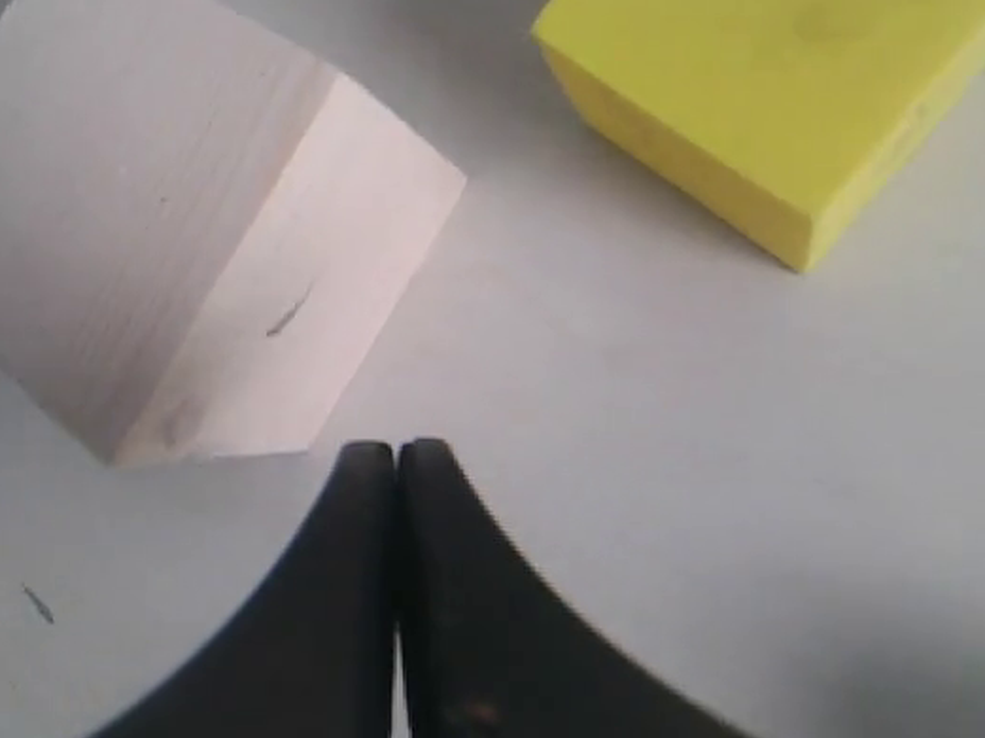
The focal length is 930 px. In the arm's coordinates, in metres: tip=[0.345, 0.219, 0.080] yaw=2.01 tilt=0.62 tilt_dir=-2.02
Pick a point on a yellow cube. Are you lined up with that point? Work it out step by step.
Yellow cube: at (776, 21)
Spot straight below the gripper: (563, 444)
Offset right in the picture ~ 0.046 m
Offset up in the picture ~ 0.075 m
Picture right, in the arm's axes = (cos(yaw), sin(yaw)) = (cos(2.01), sin(2.01)) = (-0.425, 0.905)
Picture up, in the arm's axes = (-sin(yaw), cos(yaw)) = (-0.905, -0.425)
Move = offset right * picture right + offset up * picture up = 0.046 * (-0.425, 0.905) + 0.075 * (-0.905, -0.425) = (-0.087, 0.010) m
New position = tip + move = (0.345, 0.219) + (-0.087, 0.010) = (0.258, 0.229) m
Length of the move = sqrt((-0.087)**2 + 0.010**2) = 0.088 m
Lined up (within 0.02 m)? 0.088 >= 0.02, so no
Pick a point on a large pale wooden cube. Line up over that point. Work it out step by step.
Large pale wooden cube: at (171, 216)
Spot straight below the gripper: (563, 444)
Offset right in the picture ~ -0.057 m
Offset up in the picture ~ 0.044 m
Picture right, in the arm's axes = (cos(yaw), sin(yaw)) = (cos(2.01), sin(2.01)) = (-0.425, 0.905)
Picture up, in the arm's axes = (-sin(yaw), cos(yaw)) = (-0.905, -0.425)
Move = offset right * picture right + offset up * picture up = -0.057 * (-0.425, 0.905) + 0.044 * (-0.905, -0.425) = (-0.016, -0.070) m
New position = tip + move = (0.345, 0.219) + (-0.016, -0.070) = (0.329, 0.149) m
Length of the move = sqrt((-0.016)**2 + (-0.070)**2) = 0.072 m
Already lined up (within 0.02 m)? 0.072 >= 0.02, so no
